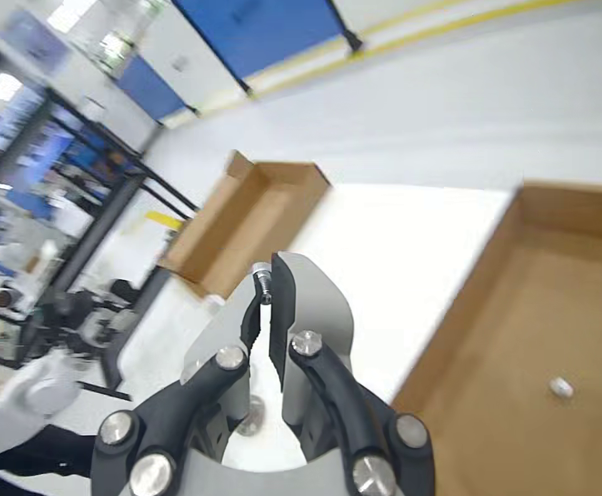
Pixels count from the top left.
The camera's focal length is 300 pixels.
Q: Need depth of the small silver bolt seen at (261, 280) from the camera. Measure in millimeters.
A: Close to 124 mm.
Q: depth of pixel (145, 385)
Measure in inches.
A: It's 23.4 in away.
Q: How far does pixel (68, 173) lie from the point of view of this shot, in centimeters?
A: 323.7 cm.
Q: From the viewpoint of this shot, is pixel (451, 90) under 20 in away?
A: no
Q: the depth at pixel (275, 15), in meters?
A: Estimated at 2.275 m.
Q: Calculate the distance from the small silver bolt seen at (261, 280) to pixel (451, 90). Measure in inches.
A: About 67.6 in apart.
